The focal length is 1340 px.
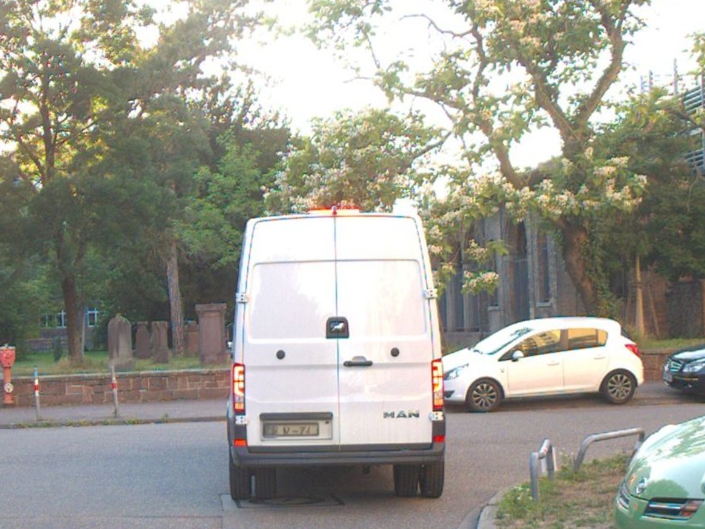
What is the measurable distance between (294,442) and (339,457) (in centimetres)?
44

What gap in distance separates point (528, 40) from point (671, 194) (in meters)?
14.9

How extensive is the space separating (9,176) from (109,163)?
3.38 metres

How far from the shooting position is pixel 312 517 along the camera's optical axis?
11.6 metres

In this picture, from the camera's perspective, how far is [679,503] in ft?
24.1

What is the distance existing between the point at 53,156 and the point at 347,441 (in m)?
38.1

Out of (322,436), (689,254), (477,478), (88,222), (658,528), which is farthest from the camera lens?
(88,222)

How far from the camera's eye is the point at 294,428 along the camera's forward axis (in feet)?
38.4

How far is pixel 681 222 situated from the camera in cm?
3756

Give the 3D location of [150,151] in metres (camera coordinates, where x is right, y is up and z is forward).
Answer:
(-6.73, 3.61, 44.35)

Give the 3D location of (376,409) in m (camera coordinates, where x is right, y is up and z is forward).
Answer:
(0.20, -1.21, 11.72)

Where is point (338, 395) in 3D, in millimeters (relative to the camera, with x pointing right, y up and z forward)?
(-128, -1093, 11758)

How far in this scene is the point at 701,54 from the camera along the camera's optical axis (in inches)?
1149

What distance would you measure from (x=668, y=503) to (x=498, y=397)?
1743cm

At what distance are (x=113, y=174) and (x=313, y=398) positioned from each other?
32982 millimetres

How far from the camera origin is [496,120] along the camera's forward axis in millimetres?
26382

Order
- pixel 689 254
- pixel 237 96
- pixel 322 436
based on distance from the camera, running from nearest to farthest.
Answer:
pixel 322 436 → pixel 689 254 → pixel 237 96

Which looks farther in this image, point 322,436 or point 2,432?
point 2,432

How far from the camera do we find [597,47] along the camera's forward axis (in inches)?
1217

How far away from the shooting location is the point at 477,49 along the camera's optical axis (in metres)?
27.2

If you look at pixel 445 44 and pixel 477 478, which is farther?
pixel 445 44

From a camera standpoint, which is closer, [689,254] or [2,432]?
[2,432]

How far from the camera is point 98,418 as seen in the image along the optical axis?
2544 cm
